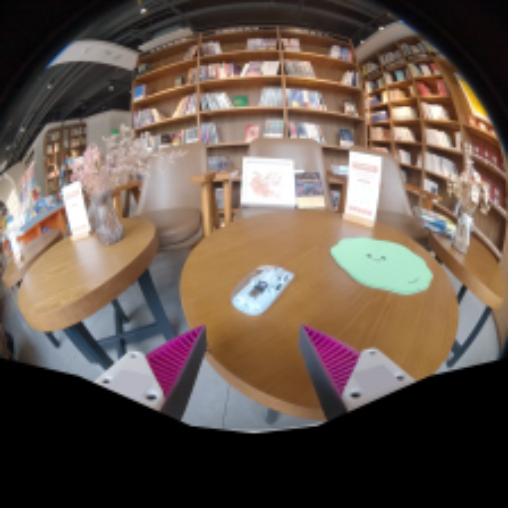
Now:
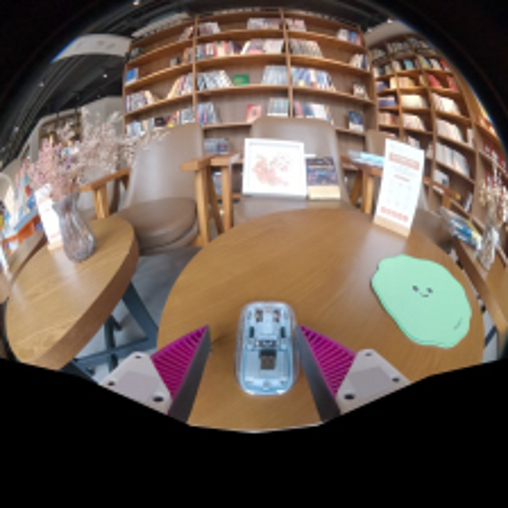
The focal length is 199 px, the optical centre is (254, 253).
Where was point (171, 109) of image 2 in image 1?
[176, 128]
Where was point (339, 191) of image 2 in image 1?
[323, 201]
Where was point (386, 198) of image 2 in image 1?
[353, 198]
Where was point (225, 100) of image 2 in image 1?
[226, 121]
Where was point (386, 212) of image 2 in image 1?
[353, 209]
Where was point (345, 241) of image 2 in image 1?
[316, 229]
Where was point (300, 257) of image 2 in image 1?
[279, 237]
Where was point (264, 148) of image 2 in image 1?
[259, 165]
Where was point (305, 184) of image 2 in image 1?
[294, 196]
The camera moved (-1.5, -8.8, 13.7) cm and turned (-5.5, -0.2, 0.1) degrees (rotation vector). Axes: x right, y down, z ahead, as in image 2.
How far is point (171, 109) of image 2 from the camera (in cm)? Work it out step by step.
In image 1: (176, 128)
Lens distortion: too large to triangulate
Depth ≈ 158.0 cm
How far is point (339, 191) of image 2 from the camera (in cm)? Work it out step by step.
In image 1: (323, 201)
Lens distortion: too large to triangulate
Depth ≈ 84.4 cm
